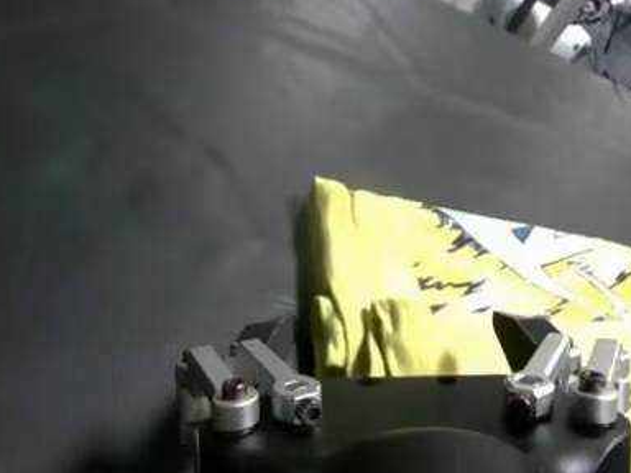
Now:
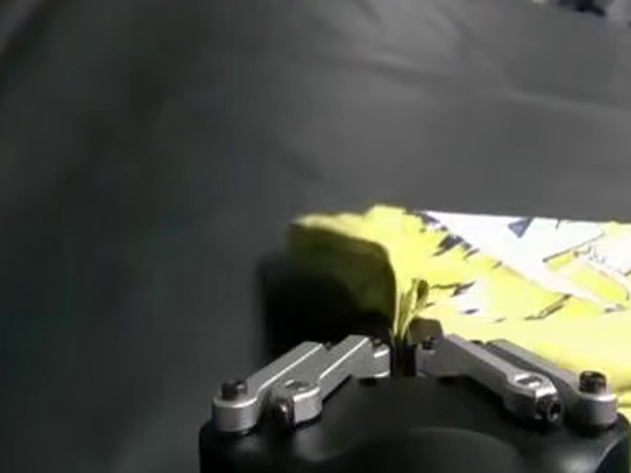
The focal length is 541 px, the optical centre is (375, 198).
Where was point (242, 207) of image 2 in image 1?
[80, 156]
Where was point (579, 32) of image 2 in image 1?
[493, 43]
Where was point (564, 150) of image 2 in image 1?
[465, 151]
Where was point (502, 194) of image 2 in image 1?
[394, 185]
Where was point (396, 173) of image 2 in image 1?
[280, 146]
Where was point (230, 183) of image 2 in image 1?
[71, 126]
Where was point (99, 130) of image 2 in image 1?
out of view
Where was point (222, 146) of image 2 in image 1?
[70, 85]
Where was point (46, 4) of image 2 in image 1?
out of view
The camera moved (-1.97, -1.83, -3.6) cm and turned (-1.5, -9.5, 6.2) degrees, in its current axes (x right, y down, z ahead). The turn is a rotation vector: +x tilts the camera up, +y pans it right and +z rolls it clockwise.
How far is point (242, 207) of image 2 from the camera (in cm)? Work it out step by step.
Same point in image 1: (80, 156)
Lens distortion: small
Corrected for the turn = (80, 156) rotated by (1.5, 9.5, -6.2) degrees = (184, 170)
Parallax in x = 184 − 242 = -58 px
Pixels from centre = 184 − 375 = -191 px
Depth = (focal length × move right − pixels from centre × move ahead) ÷ parallax = (541 × (-1.97) − (-191) × (-3.6)) ÷ (-58) = (-1065.77 − 687.6) ÷ (-58) = -1753.37 ÷ (-58) = 30.2 cm
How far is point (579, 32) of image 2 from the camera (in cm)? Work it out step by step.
Same point in image 1: (493, 43)
Lens distortion: small
Corrected for the turn = (493, 43) rotated by (1.5, 9.5, -6.2) degrees = (573, 2)
Parallax in y = 2 − 32 = -30 px
Pixels from centre = 2 − 198 = -196 px
Depth = (focal length × move down − pixels from centre × move ahead) ÷ parallax = (541 × (-1.83) − (-196) × (-3.6)) ÷ (-30) = (-990.03 − 705.6) ÷ (-30) = -1695.63 ÷ (-30) = 56.5 cm
